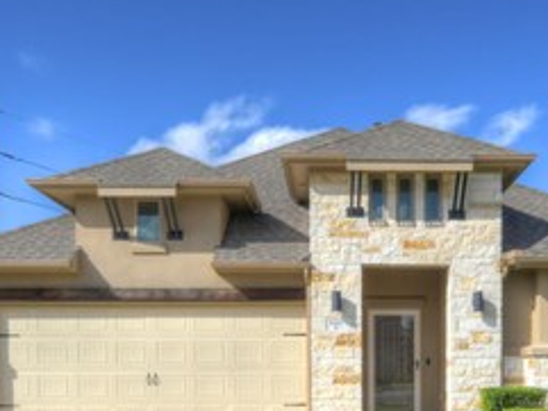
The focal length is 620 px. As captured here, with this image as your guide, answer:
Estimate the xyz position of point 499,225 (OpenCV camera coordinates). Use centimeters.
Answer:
(394, 37, 1049)

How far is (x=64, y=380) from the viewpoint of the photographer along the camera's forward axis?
11.3m

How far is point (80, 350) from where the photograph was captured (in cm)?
1135

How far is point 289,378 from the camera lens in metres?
10.8

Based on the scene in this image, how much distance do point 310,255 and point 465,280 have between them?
272 centimetres

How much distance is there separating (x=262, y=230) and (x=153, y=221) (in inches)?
79.1

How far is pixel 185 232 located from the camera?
11.5m

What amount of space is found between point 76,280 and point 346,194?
16.6 feet

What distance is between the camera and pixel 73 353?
37.3ft

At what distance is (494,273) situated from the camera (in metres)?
10.4

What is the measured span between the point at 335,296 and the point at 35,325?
540 centimetres

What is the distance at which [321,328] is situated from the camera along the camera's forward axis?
34.7ft

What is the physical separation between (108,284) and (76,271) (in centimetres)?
60

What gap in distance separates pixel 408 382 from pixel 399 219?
11.3ft

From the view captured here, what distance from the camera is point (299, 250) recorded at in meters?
11.3

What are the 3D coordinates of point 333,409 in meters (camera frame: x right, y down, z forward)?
(1.04, 3.55, 10.33)

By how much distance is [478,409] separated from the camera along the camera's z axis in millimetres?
10008

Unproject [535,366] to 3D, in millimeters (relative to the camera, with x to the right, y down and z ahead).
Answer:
(4553, 2800, 10104)
